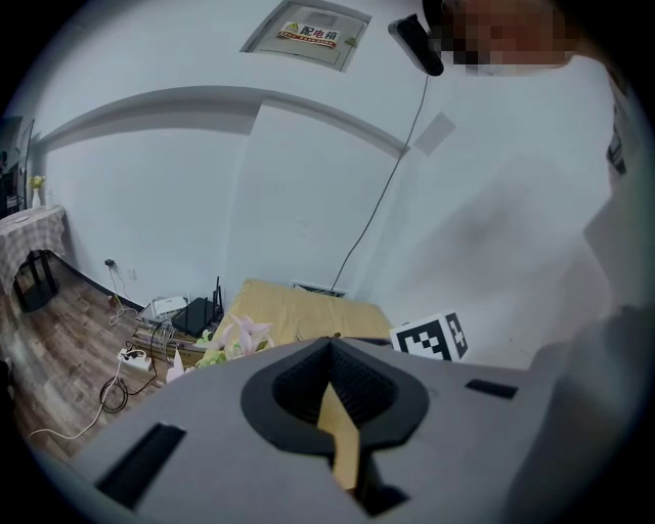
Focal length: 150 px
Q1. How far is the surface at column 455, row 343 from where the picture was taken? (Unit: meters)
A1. It's about 0.120m away.

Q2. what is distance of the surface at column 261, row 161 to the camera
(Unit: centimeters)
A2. Close to 53.0cm.

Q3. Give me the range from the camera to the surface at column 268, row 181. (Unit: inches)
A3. Around 22.4in.

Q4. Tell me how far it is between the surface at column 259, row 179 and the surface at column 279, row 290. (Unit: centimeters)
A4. Roughly 45.8cm in a straight line.

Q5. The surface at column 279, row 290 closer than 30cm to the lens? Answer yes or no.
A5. no

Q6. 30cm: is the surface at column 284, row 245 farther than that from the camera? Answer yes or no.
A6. yes

